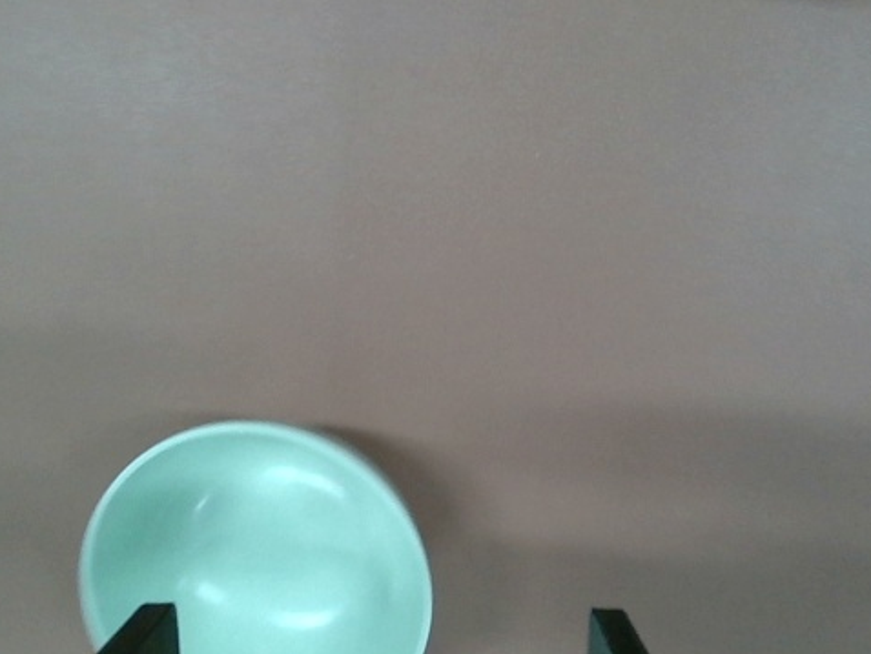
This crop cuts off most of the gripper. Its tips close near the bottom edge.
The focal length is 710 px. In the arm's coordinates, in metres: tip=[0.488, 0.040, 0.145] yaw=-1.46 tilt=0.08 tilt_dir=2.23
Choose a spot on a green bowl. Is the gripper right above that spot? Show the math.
Green bowl: pixel (283, 551)
Going straight down, the gripper lands at: (431, 451)
Error right in the image ≈ -0.067 m
Error up in the image ≈ -0.045 m
Image right, in the arm's axes = (cos(yaw), sin(yaw)) = (cos(-1.46), sin(-1.46)) = (0.111, -0.994)
Image up, in the arm's axes = (-sin(yaw), cos(yaw)) = (0.994, 0.111)
Move = error right * image right + error up * image up = -0.067 * (0.111, -0.994) + (-0.045) * (0.994, 0.111) = (-0.052, 0.062) m
Target = tip + move = (0.488, 0.040) + (-0.052, 0.062) = (0.436, 0.102) m
Distance to move = sqrt((-0.052)^2 + 0.062^2) = 0.081 m
Lined up (within 0.02 m)? 0.081 >= 0.02, so no
